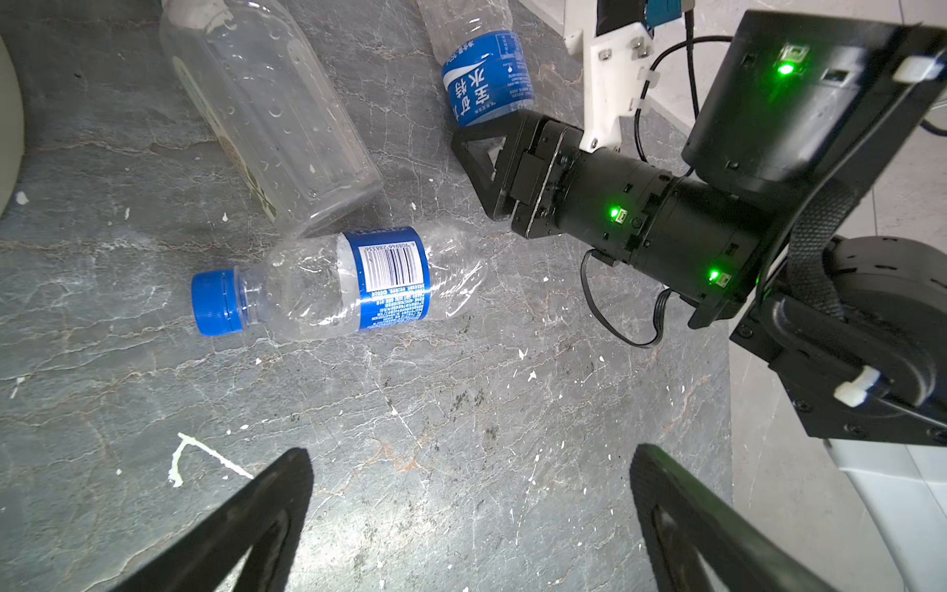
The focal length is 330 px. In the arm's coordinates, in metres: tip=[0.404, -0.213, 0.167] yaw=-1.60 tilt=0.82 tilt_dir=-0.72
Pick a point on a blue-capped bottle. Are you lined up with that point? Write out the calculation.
Blue-capped bottle: pixel (334, 282)
Spot straight below the gripper: (338, 391)
Gap right in the picture ~ -0.017 m
Gap up in the picture ~ 0.061 m
Picture right, in the arm's axes = (cos(yaw), sin(yaw)) = (cos(-1.60), sin(-1.60)) = (-0.029, -1.000)
Picture up, in the arm's axes = (-sin(yaw), cos(yaw)) = (1.000, -0.029)
Move = gap right * picture right + gap up * picture up = -0.017 * (-0.029, -1.000) + 0.061 * (1.000, -0.029) = (0.061, 0.015) m
Target = tip + move = (0.404, -0.213) + (0.061, 0.015) = (0.465, -0.198) m
Length of the move = sqrt(0.061**2 + 0.015**2) = 0.063 m
Lined up (within 0.02 m)? 0.063 >= 0.02, so no
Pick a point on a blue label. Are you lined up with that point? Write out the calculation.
Blue label: pixel (487, 77)
Spot straight below the gripper: (338, 391)
Gap right in the picture ~ 0.075 m
Gap up in the picture ~ 0.201 m
Picture right, in the arm's axes = (cos(yaw), sin(yaw)) = (cos(-1.60), sin(-1.60)) = (-0.029, -1.000)
Picture up, in the arm's axes = (-sin(yaw), cos(yaw)) = (1.000, -0.029)
Move = gap right * picture right + gap up * picture up = 0.075 * (-0.029, -1.000) + 0.201 * (1.000, -0.029) = (0.199, -0.081) m
Target = tip + move = (0.404, -0.213) + (0.199, -0.081) = (0.603, -0.294) m
Length of the move = sqrt(0.199**2 + (-0.081)**2) = 0.215 m
Lined up (within 0.02 m)? 0.215 >= 0.02, so no
